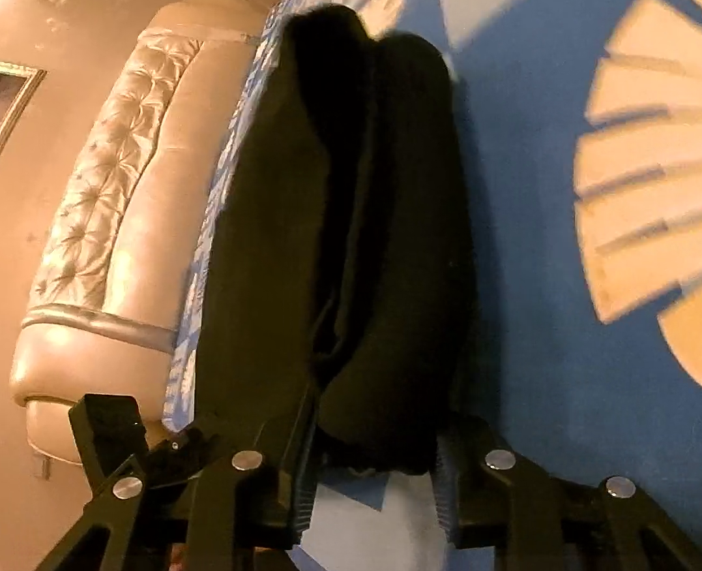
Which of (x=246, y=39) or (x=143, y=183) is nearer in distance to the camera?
(x=143, y=183)

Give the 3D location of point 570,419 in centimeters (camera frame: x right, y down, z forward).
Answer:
(5.2, 3.2, 8.1)

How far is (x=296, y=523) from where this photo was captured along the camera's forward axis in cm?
6.7

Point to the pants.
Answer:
(349,226)

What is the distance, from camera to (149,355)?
1.041 m

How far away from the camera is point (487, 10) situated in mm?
145

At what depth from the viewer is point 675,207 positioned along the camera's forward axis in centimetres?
6.6

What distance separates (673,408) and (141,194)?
4.550 ft

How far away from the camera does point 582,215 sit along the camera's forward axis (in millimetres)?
91

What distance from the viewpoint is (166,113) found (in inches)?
50.38

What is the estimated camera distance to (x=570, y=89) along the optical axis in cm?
9.9

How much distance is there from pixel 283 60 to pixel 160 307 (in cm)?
112.2

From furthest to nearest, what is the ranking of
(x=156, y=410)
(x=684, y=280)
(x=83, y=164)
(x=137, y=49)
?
(x=137, y=49)
(x=83, y=164)
(x=156, y=410)
(x=684, y=280)

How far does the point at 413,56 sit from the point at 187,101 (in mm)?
1466

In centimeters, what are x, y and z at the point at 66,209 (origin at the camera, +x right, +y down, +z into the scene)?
(-100.0, -25.7, 112.1)

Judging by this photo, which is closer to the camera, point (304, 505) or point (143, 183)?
point (304, 505)

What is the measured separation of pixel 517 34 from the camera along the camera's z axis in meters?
0.125

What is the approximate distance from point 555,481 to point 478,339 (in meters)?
0.056
